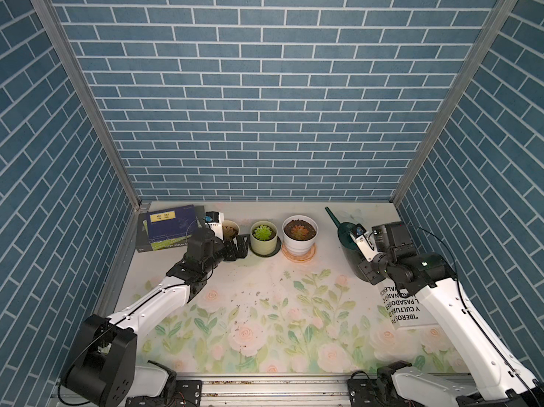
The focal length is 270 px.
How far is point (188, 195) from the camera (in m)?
1.250
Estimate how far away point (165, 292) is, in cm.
55.5
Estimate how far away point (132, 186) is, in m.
1.189
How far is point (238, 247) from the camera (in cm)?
76.5
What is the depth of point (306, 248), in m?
0.988
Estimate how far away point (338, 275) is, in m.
1.000
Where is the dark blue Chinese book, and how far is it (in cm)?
(164, 224), 105.0 cm
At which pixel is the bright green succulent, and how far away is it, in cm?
(263, 232), 100.7 cm
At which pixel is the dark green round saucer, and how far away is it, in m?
(278, 247), 1.061 m
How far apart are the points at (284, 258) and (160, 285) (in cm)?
56.8
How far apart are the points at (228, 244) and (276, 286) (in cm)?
31.0
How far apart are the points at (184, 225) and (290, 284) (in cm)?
46.3
